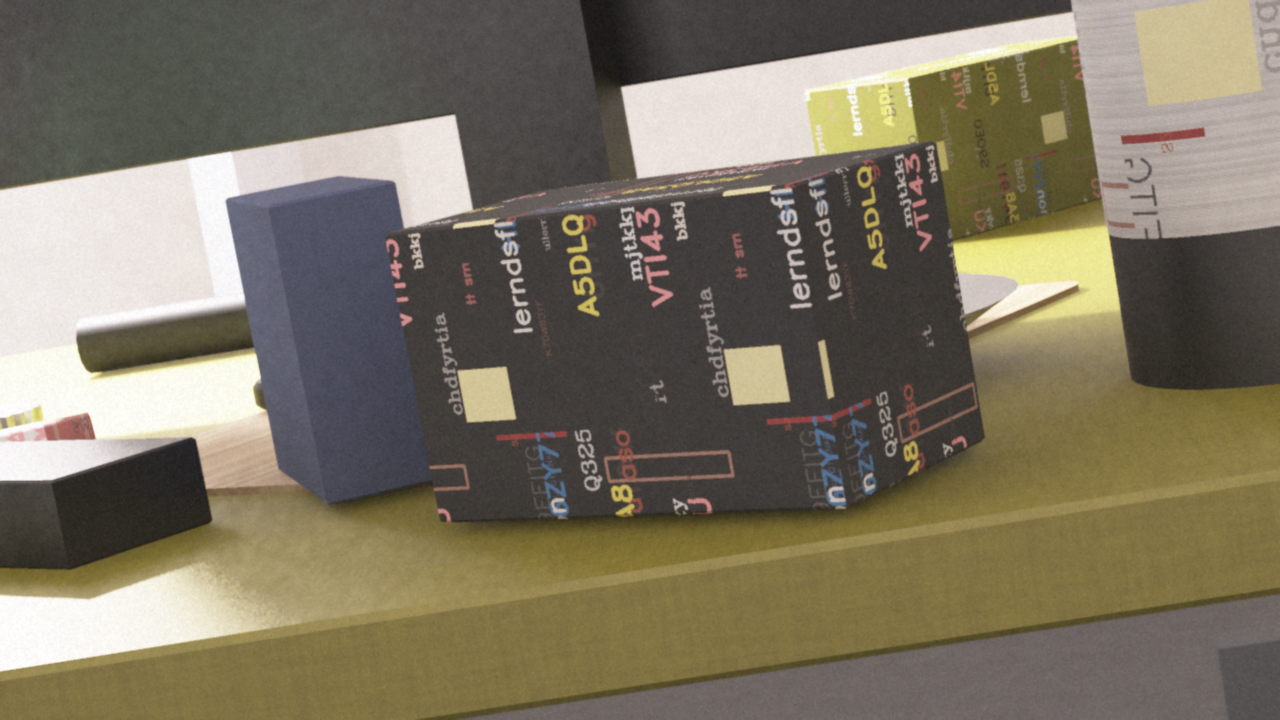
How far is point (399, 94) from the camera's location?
3.378 ft

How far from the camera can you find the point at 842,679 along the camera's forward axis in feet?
13.18

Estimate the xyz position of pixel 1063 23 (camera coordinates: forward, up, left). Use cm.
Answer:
(553.3, 66.8, -84.1)

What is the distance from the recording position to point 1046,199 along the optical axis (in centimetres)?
118.5

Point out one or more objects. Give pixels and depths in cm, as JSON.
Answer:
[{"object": "box", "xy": [979, 128], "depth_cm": 115.9}]

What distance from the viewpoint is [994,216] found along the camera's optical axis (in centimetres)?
116.5

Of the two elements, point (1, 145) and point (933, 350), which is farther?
point (1, 145)

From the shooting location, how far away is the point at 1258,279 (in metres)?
0.70

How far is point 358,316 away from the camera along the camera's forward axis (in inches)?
30.07

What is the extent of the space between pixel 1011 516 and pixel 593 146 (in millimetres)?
395

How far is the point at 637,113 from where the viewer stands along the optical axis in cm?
500.9

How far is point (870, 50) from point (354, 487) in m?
4.59

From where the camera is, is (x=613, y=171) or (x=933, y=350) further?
(x=613, y=171)

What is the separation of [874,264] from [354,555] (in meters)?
0.15

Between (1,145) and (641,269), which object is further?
(1,145)

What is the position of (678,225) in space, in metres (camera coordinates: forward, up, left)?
(0.645, 0.031, -0.009)

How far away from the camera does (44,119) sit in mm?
1083

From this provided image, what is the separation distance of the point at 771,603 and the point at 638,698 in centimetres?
352.9
